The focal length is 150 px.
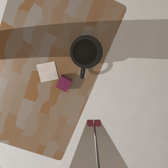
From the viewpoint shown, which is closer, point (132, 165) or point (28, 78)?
point (28, 78)

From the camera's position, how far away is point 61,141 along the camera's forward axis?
542 mm

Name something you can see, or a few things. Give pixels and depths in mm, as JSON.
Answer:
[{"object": "mug", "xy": [86, 52], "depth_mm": 473}, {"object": "cube", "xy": [64, 83], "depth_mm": 456}, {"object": "tile", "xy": [47, 71], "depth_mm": 481}]

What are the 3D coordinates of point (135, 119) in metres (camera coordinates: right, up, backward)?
(0.190, -0.130, -0.538)

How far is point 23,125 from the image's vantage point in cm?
52.1

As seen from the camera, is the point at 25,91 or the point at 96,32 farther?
the point at 25,91

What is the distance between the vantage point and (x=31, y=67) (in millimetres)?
478

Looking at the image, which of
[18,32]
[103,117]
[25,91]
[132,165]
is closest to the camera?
[18,32]

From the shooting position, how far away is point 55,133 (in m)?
0.534

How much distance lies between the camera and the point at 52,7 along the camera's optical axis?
442 mm

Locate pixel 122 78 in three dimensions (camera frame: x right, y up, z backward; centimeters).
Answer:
(13.3, 1.9, -50.2)

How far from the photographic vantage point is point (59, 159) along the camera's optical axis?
0.558 metres

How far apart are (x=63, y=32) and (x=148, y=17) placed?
0.275 metres

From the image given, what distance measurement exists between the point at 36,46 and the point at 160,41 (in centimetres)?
40.5

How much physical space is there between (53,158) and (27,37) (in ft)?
1.455

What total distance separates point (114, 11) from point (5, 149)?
2.006 feet

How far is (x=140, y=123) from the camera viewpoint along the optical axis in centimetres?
54.3

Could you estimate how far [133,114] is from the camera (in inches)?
21.00
